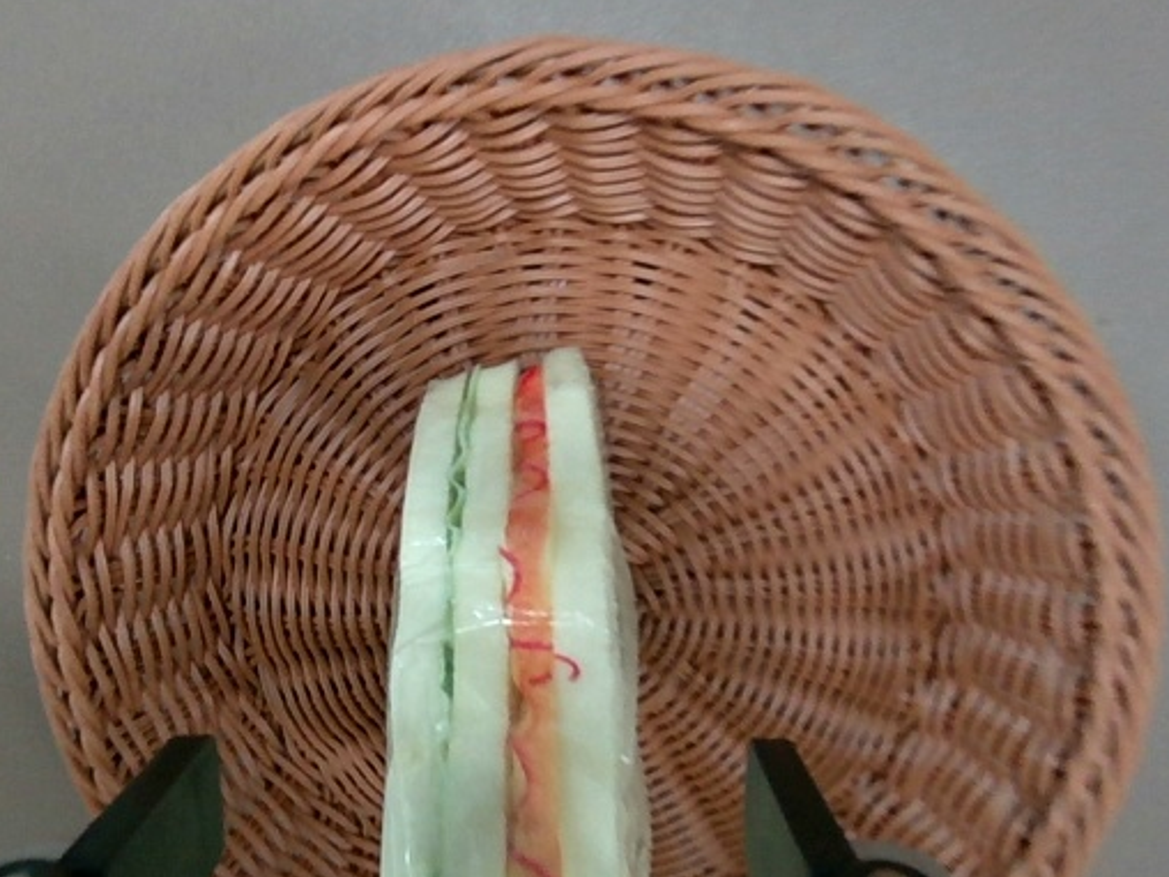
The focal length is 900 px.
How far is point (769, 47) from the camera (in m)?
0.246
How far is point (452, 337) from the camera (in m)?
0.257
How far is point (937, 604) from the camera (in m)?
0.261
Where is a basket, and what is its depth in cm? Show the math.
Pixel: (896, 316)
Opposite edges: (28, 521), (1156, 521)
Size in pixels = 1156 - 28 = 1128 px
Physical size ≈ 28.2 cm
Depth = focal length × physical size / size in pixels = 900 × 28.2 / 1128 = 22.5 cm
